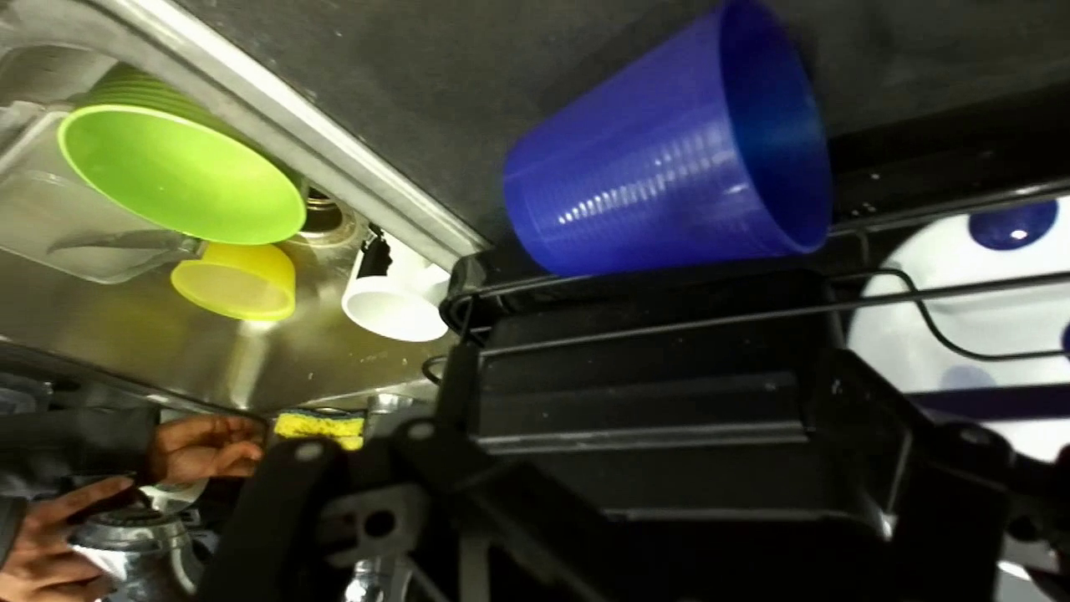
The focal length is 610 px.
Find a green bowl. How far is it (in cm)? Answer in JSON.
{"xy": [180, 176], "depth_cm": 40.4}
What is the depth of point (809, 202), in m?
0.203
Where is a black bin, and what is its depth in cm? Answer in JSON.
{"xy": [644, 410], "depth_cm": 20.9}
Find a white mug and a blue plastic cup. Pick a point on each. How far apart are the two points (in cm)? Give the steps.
White mug: pixel (398, 304), depth ≈ 48.9 cm
Blue plastic cup: pixel (644, 159), depth ≈ 18.0 cm
Offset in the image plane ≈ 14.9 cm
Depth offset = 48.9 − 18.0 = 30.9 cm
Straight-line distance = √(offset in the image plane² + depth offset²) = √(14.9² + 30.9²) = 34.3 cm
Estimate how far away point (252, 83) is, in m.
0.251
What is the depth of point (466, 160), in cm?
28.3
